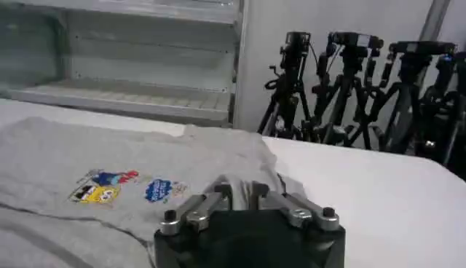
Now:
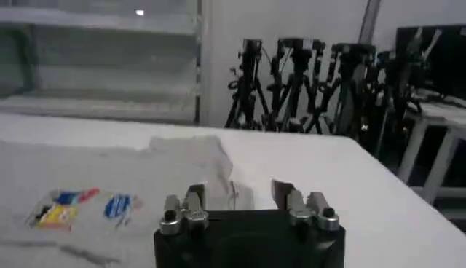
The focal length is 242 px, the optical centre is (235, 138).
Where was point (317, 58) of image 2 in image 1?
[372, 58]
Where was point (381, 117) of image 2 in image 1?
[448, 133]
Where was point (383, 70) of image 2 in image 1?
[456, 75]
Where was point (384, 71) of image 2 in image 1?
[456, 76]
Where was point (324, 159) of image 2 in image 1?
[405, 187]
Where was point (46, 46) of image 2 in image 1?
[80, 34]
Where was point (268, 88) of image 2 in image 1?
[313, 90]
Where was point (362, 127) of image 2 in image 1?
[427, 143]
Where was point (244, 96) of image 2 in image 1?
[285, 97]
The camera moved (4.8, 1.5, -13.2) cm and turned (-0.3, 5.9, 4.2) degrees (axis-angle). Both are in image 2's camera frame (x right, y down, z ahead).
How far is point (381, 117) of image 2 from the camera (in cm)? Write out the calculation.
In image 1: (448, 133)
Lens distortion: small
Without the rotation = (448, 133) rotated by (0.3, -5.9, -4.2) degrees = (407, 119)
Parallax in x = 407 - 381 = 26 px
Pixels from centre = 407 - 235 = 172 px
Depth = (focal length * move right - pixels from centre * move ahead) / parallax = (242 * 4.8 - 172 * (-13.2)) / 26 = (1161.6 - (-2270.4)) / 26 = 3432 / 26 = 132.0 cm
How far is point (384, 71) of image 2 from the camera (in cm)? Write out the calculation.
In image 1: (456, 76)
Lens distortion: small
Without the rotation = (456, 76) rotated by (0.3, -5.9, -4.2) degrees = (410, 66)
Parallax in x = 410 - 384 = 26 px
Pixels from centre = 410 - 235 = 175 px
Depth = (focal length * move right - pixels from centre * move ahead) / parallax = (242 * 4.8 - 175 * (-13.2)) / 26 = (1161.6 - (-2310)) / 26 = 3471.6 / 26 = 133.5 cm
